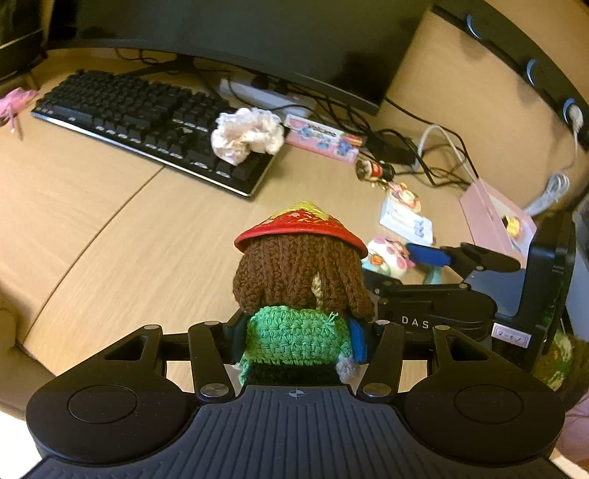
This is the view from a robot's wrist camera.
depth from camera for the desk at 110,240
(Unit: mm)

210

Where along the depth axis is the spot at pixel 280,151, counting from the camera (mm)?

380

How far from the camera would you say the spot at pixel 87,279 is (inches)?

7.1

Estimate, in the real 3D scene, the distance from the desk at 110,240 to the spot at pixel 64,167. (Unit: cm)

14.1

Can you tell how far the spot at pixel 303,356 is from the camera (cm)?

10.4

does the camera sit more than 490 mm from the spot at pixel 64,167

no

